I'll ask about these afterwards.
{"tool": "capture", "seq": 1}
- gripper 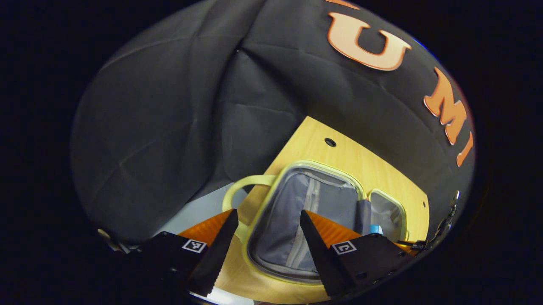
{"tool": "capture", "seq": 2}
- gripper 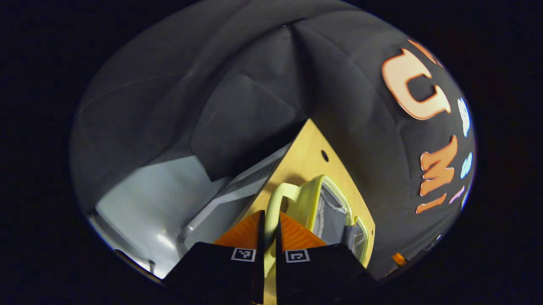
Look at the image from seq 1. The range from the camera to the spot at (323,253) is 0.067 m.
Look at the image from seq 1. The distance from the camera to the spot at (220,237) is 0.085 m.
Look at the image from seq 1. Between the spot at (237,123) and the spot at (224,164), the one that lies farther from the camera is the spot at (224,164).
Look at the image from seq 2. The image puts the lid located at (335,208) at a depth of 0.278 m.
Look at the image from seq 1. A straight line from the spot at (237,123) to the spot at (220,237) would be 0.704 m long.
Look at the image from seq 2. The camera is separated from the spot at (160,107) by 0.362 m.
